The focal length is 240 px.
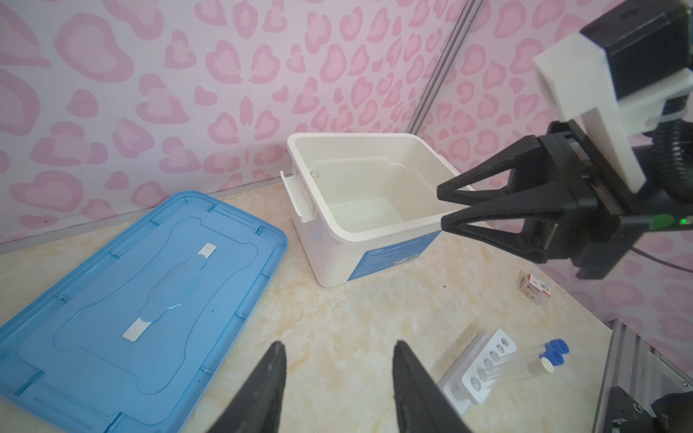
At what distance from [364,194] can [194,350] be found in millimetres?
443

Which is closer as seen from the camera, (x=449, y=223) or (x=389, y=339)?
(x=449, y=223)

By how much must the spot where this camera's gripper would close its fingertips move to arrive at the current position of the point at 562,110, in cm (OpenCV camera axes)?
(12.0, -10.2, 3.3)

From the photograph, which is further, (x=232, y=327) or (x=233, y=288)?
(x=233, y=288)

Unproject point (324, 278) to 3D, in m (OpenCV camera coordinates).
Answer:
(-0.022, 0.102, 0.421)

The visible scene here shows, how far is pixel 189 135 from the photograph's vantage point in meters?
0.441

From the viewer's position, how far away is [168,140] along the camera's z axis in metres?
0.424

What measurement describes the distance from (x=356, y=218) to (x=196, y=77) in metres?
0.397

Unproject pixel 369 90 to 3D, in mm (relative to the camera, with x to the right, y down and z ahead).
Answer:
(86, -310, 639)

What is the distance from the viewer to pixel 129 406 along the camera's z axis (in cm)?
27.8

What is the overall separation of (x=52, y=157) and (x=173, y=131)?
156 millimetres

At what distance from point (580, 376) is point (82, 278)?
2.865 ft

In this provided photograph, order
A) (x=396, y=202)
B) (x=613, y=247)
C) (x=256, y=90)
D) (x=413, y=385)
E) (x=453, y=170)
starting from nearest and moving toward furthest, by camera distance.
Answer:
(x=413, y=385), (x=613, y=247), (x=256, y=90), (x=453, y=170), (x=396, y=202)

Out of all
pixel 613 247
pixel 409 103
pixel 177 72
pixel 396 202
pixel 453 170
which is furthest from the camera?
pixel 409 103

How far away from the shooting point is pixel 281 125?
54.7cm

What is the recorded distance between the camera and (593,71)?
0.114 m

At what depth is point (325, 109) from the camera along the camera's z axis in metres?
0.592

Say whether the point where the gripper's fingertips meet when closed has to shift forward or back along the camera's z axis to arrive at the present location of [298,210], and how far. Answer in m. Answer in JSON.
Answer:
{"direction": "forward", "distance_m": 0.252}

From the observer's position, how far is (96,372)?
0.288 m

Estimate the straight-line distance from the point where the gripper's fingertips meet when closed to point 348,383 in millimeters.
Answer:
319

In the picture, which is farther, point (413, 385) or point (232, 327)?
point (232, 327)

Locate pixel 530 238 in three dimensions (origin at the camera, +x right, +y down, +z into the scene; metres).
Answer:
(0.149, 0.017, 0.186)

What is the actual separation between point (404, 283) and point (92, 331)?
0.492 metres

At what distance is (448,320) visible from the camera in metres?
0.470

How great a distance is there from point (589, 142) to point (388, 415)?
37.4cm

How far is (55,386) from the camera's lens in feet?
0.893

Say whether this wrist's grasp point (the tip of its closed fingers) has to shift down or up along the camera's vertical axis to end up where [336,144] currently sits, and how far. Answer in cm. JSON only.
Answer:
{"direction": "up", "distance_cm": 18.2}
